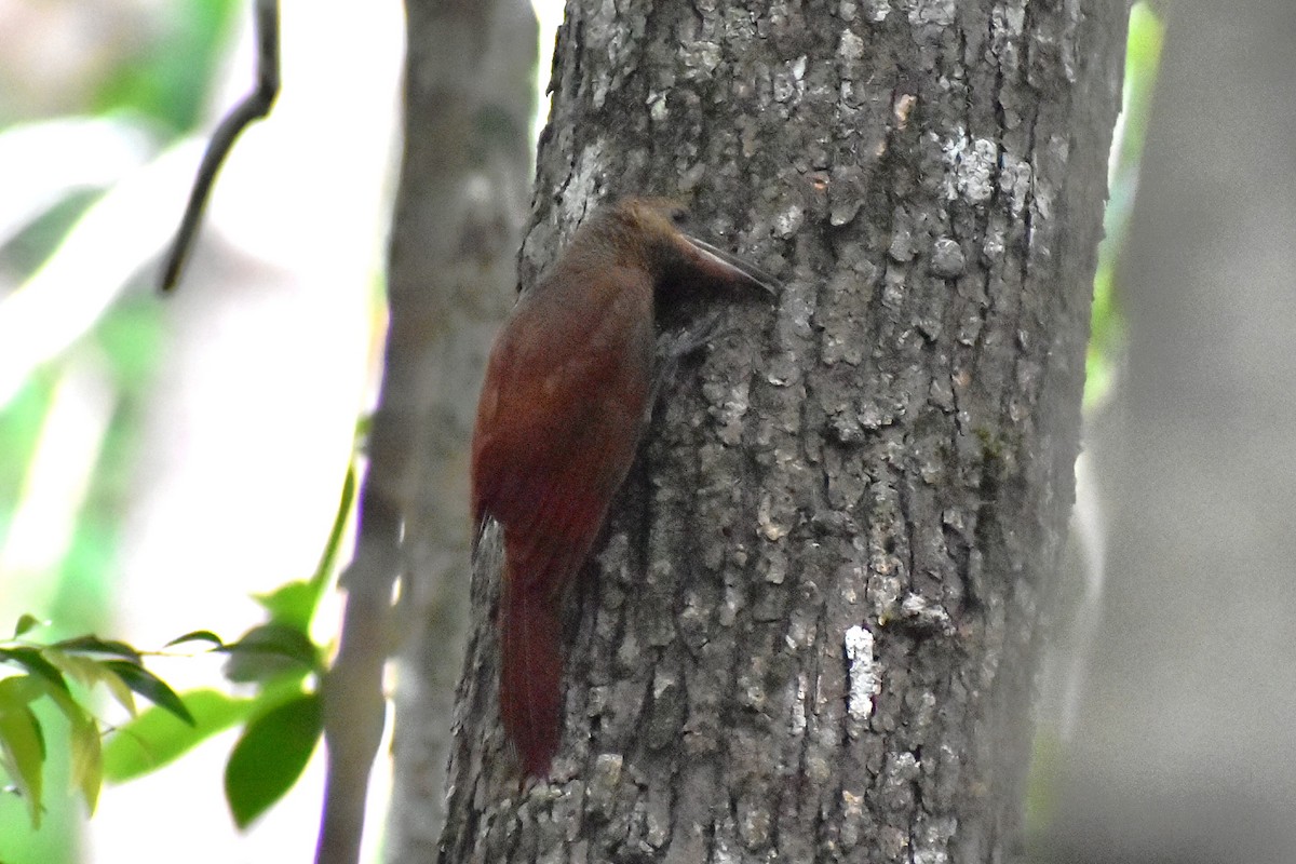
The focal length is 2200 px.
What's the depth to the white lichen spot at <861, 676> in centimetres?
90.2
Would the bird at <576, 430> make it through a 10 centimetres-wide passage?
yes
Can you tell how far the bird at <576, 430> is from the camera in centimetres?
94.1
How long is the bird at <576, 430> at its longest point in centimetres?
25.4
